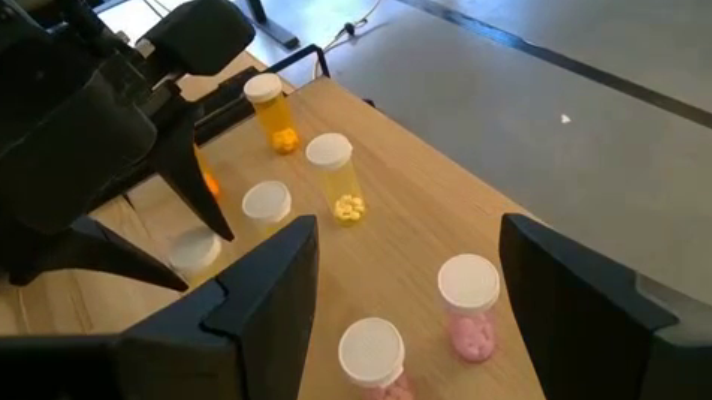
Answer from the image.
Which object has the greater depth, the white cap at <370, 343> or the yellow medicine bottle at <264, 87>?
the yellow medicine bottle
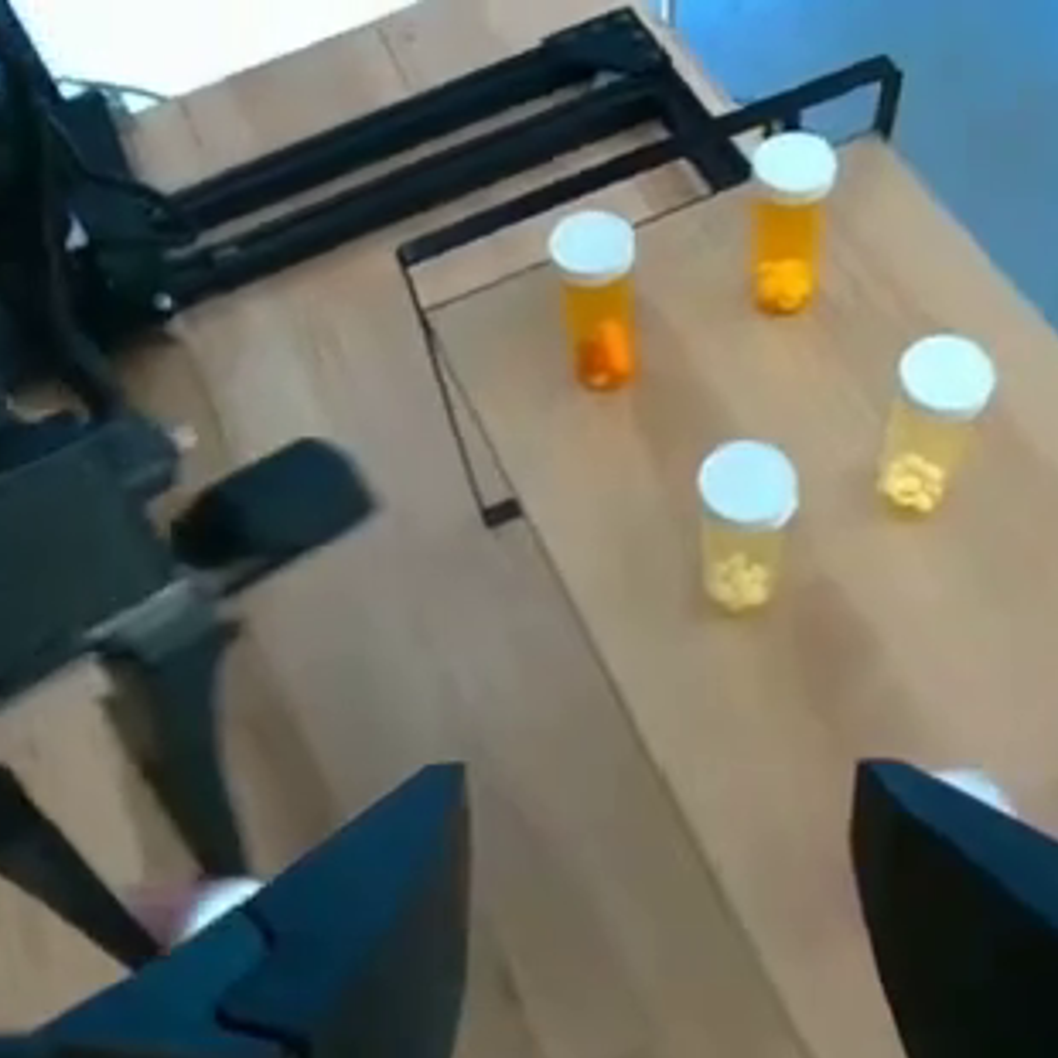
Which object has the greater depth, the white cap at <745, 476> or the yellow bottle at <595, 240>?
the yellow bottle
